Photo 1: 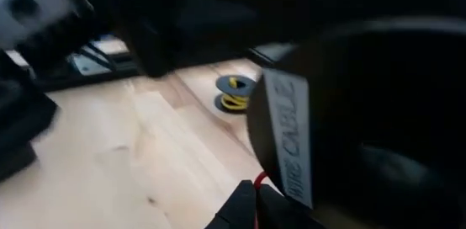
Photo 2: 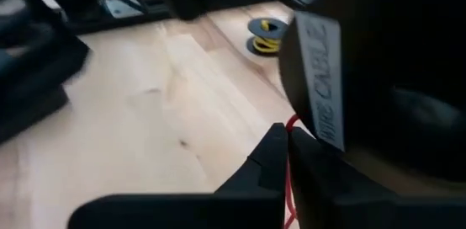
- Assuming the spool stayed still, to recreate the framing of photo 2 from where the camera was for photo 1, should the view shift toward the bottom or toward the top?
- toward the bottom
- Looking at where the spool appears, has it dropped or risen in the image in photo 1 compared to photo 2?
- dropped
